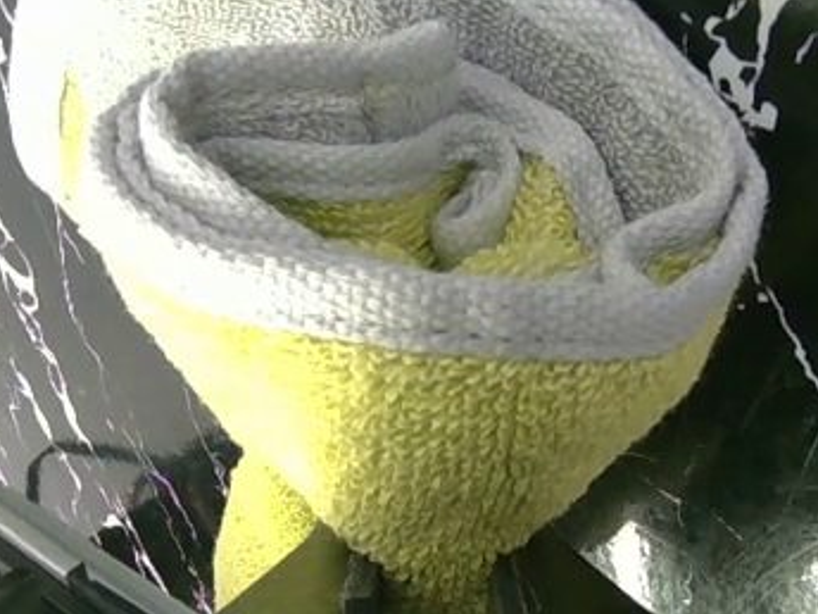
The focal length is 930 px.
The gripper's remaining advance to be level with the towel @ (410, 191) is 0.008 meters.
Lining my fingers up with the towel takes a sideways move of 0.003 meters left.
